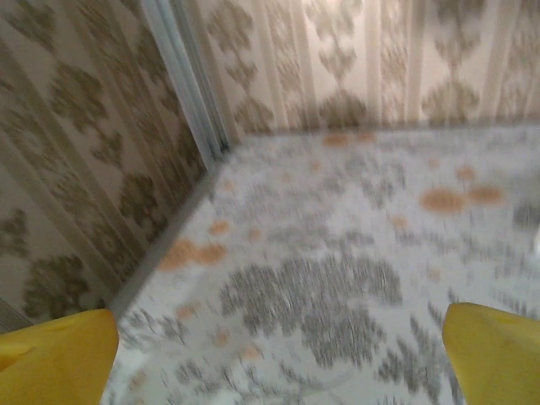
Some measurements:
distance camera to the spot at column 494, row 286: 0.25 m
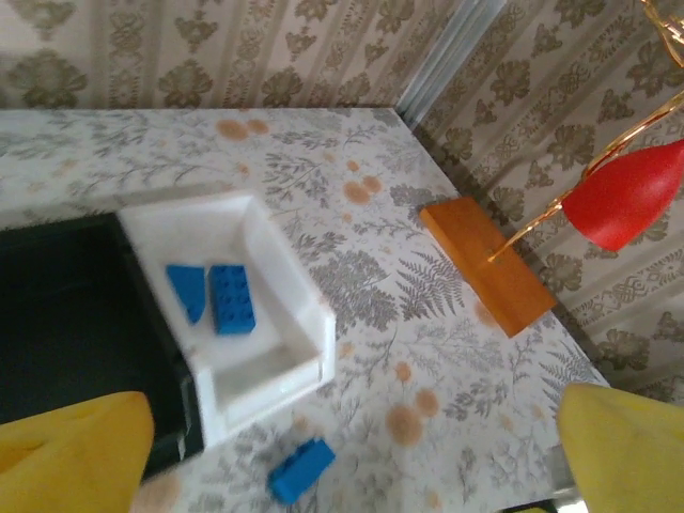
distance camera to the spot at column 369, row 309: 0.47 m
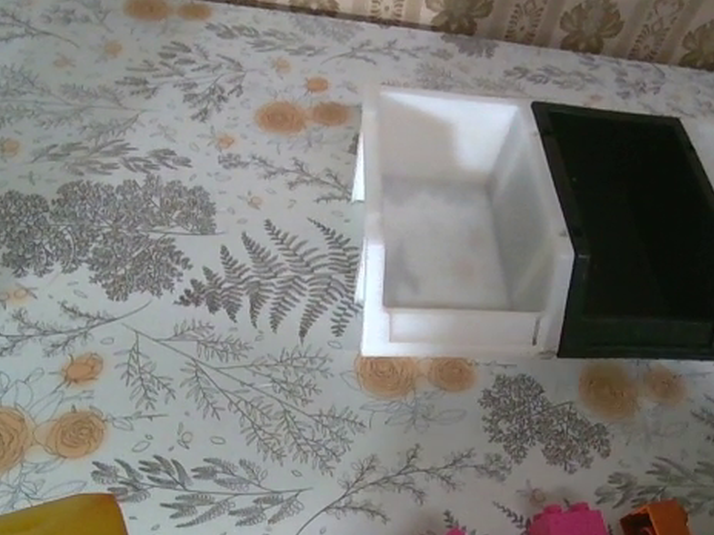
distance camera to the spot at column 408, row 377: 0.37 m
